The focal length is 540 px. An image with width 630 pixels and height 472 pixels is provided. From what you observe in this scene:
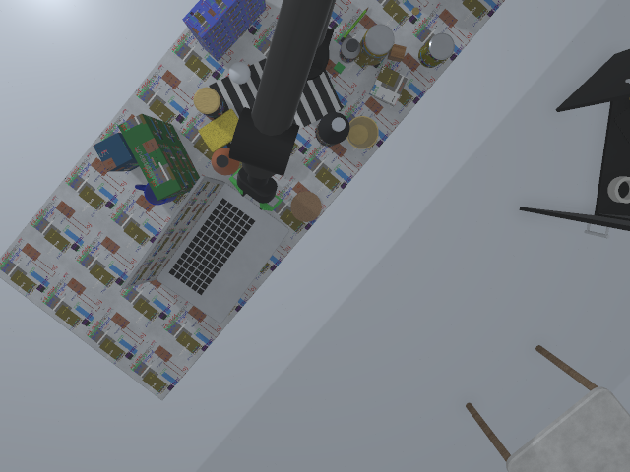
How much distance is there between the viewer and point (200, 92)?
134.7cm

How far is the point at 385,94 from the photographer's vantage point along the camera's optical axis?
1.461 metres

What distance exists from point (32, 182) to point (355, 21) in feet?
4.570

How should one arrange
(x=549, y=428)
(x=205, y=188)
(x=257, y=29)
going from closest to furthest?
1. (x=205, y=188)
2. (x=257, y=29)
3. (x=549, y=428)

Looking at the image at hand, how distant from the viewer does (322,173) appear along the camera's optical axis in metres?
1.510

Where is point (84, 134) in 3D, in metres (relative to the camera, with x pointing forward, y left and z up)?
(2.050, 0.882, 0.389)

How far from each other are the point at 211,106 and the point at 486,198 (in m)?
1.259

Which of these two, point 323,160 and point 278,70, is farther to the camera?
point 323,160

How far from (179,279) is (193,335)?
0.563 ft

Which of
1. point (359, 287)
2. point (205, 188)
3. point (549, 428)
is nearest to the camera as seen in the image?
point (205, 188)

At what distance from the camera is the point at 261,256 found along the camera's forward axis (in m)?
1.520

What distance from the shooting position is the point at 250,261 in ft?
4.988

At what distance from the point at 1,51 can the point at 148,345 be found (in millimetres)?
1295

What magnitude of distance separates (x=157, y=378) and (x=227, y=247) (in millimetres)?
442

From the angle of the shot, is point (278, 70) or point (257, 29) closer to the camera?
point (278, 70)

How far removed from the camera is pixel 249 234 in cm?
151.0

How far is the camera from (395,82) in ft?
4.783

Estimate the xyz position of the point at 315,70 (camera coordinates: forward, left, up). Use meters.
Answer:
(1.438, -0.001, 0.444)

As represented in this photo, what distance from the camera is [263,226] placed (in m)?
1.510

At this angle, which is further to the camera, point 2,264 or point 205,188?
point 2,264

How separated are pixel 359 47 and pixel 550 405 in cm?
174.9

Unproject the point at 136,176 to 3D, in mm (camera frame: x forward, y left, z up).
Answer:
(1487, 495, 165)

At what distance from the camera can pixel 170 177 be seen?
3.878 feet
